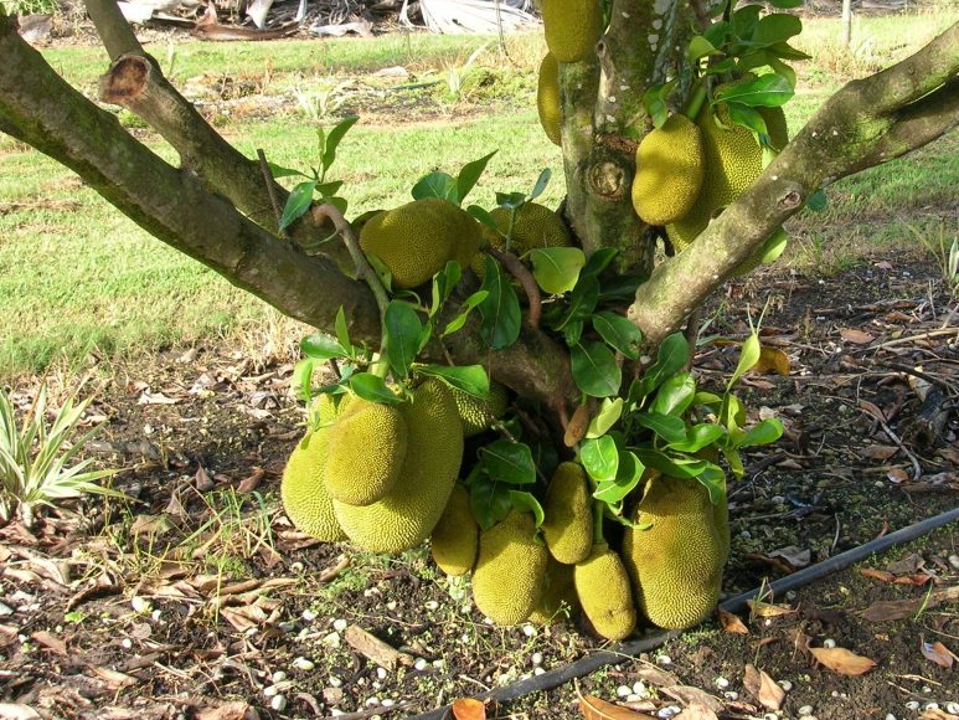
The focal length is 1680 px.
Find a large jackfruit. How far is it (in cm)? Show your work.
Position in the image: (413, 477)
Endpoints: (377, 550), (453, 396)
Span in pixels = √((453 − 377)² + (550 − 396)²) = 172 px
Physical span ≈ 36.7 cm
Depth = focal length × physical span ÷ span in pixels = 1680 × 36.7 ÷ 172 = 358.5 cm
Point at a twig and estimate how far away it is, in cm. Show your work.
Position in the image: (354, 251)
Endpoints: (323, 204), (387, 309)
Span in pixels = √((387 − 323)² + (309 − 204)²) = 123 px
Physical span ≈ 26.8 cm
Depth = focal length × physical span ÷ span in pixels = 1680 × 26.8 ÷ 123 = 366.0 cm
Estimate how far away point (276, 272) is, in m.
3.493
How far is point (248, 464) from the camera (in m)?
4.763
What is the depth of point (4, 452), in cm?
443.4
